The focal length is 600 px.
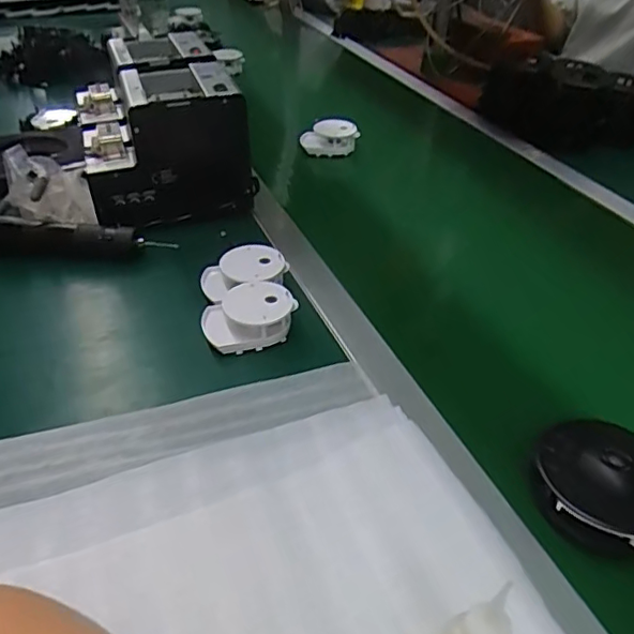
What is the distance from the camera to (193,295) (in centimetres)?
58.9

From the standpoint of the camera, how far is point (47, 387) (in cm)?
50.6

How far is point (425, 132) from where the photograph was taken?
1.274 metres

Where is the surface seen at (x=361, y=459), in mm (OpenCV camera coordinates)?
(32, 104, 437)

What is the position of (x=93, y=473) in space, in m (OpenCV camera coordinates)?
(-0.159, 0.112, 0.427)

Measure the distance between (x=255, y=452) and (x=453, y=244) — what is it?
1.159 meters

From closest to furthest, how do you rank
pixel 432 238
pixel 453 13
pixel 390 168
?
pixel 453 13
pixel 390 168
pixel 432 238

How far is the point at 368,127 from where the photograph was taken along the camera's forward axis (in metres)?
1.431

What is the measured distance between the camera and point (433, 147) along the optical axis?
4.242 ft

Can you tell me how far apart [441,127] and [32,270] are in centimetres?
90.3

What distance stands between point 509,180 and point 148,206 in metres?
0.956

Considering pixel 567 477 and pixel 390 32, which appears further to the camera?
pixel 390 32

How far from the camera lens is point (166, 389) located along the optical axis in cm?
50.5

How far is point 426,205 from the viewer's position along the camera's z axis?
1.425 m

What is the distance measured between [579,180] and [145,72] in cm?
60.3

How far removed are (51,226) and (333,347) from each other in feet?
1.129

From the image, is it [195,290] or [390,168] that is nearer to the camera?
[195,290]

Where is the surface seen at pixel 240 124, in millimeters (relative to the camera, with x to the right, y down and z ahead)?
(-85, -214, 667)

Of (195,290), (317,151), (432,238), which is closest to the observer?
(195,290)

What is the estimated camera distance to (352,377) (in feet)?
1.719

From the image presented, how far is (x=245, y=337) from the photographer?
54.0 cm

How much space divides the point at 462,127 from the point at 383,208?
0.270 meters

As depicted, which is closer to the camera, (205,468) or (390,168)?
(205,468)
